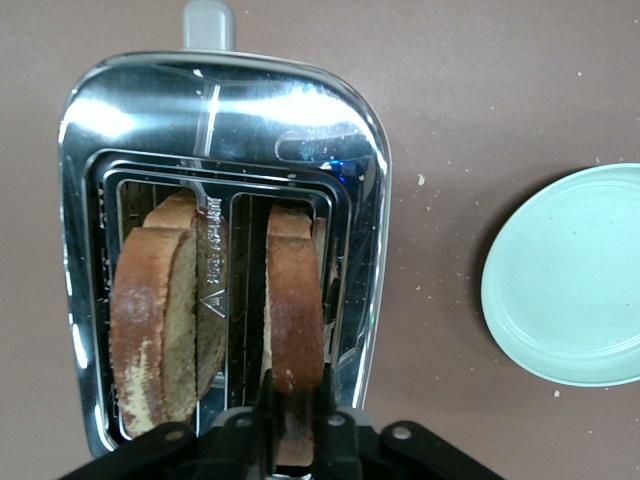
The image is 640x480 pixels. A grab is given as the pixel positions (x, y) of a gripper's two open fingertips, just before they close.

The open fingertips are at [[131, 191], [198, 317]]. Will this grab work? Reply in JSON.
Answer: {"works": false, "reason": "finger_hits_object"}

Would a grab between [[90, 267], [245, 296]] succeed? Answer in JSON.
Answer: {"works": true}

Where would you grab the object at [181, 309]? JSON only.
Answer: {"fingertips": [[107, 343], [241, 310]]}

